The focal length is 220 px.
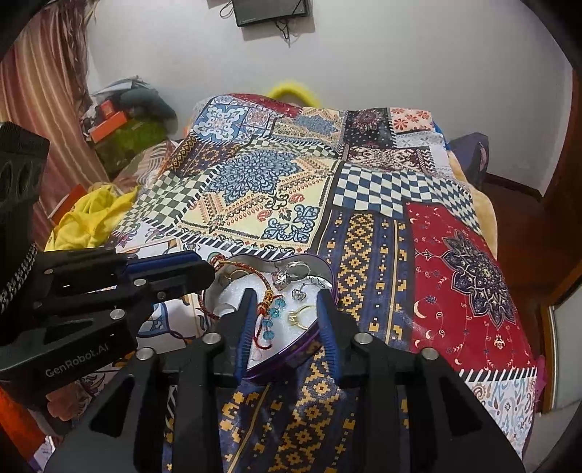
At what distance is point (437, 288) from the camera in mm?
150

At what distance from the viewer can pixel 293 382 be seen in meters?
0.13

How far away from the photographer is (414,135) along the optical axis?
0.46 metres

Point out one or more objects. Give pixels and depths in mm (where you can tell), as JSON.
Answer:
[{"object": "yellow cloth", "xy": [91, 218], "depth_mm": 470}, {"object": "patchwork bedspread", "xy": [276, 189], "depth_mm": 264}, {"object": "heart-shaped purple tin", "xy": [327, 271], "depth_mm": 157}, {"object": "red thread bracelet", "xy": [217, 263]}, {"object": "gold ring", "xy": [300, 315]}]

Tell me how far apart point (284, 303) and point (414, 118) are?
608 millimetres

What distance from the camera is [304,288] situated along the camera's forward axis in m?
0.17

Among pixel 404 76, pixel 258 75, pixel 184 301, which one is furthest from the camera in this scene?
pixel 258 75

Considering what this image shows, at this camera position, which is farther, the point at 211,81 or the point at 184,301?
the point at 211,81

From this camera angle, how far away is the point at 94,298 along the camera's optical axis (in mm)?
73

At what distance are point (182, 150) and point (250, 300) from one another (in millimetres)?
490

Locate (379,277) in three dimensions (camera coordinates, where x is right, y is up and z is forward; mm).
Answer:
(79, -31, 173)

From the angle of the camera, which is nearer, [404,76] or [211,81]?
[404,76]

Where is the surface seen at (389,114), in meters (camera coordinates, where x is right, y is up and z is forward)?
(0.294, 0.350, 0.505)

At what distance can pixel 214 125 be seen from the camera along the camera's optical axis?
0.52m

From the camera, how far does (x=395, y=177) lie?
27.9 cm

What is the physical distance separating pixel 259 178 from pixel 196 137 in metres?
0.34

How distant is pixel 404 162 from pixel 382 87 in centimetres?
89.6

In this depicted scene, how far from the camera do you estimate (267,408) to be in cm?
12.0
